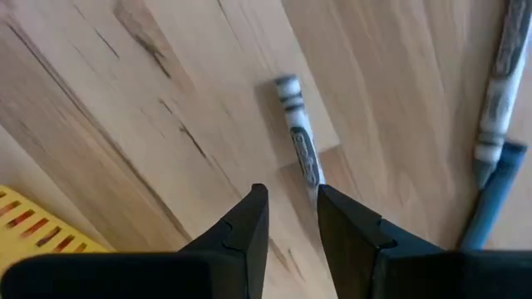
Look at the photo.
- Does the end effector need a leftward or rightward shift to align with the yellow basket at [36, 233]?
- left
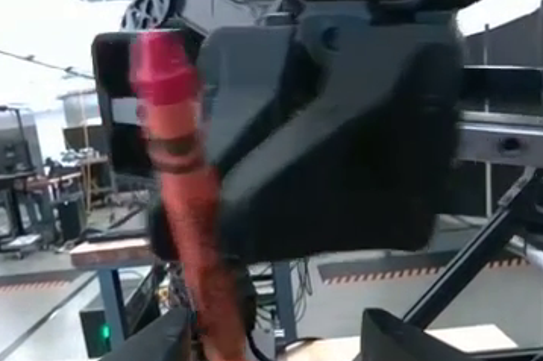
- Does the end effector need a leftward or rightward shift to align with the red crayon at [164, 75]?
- left
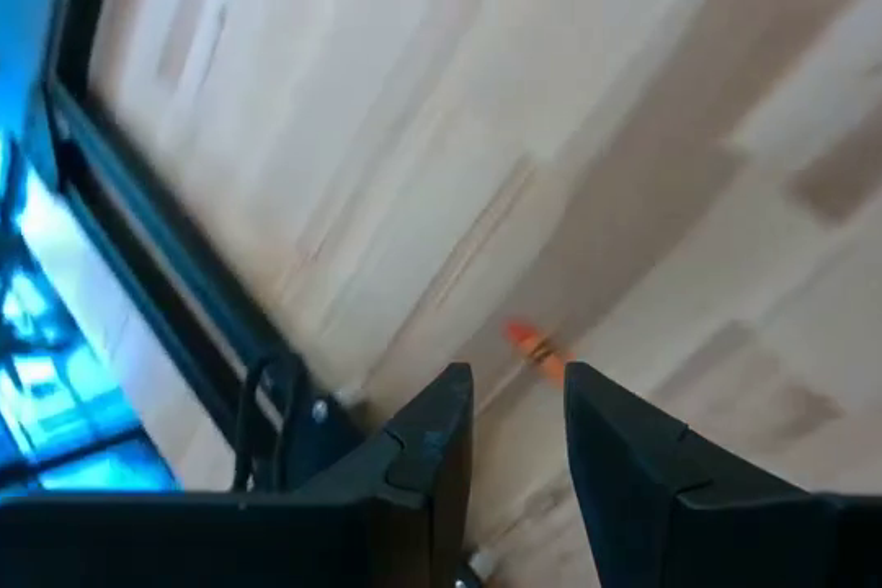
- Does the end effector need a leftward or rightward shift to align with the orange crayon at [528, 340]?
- right
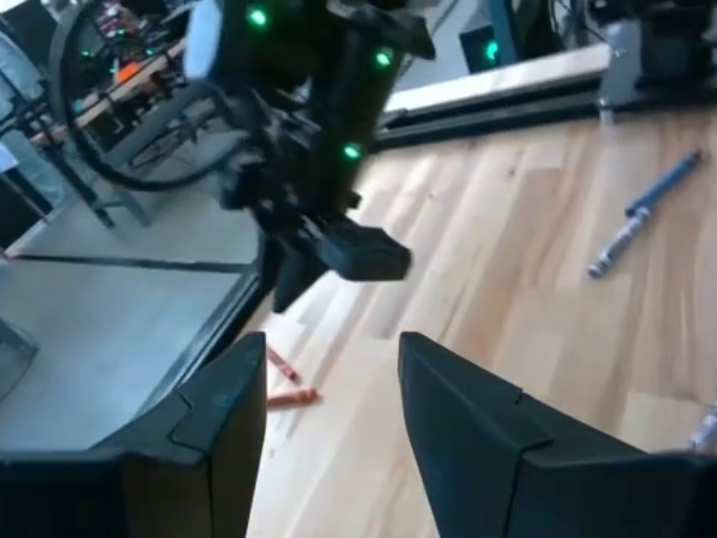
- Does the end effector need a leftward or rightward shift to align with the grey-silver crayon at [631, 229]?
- right
